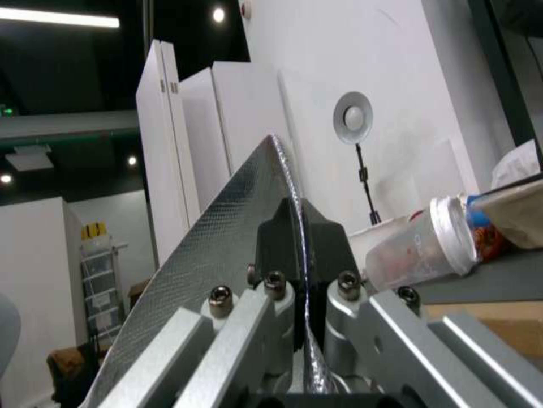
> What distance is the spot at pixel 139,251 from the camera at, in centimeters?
558.6 cm
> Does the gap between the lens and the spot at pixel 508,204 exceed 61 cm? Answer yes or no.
No
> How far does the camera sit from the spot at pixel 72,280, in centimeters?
320.8 cm
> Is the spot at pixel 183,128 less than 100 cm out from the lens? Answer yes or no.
No
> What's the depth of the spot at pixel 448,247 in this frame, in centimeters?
36.8 cm
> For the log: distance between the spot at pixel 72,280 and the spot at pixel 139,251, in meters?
2.405 m
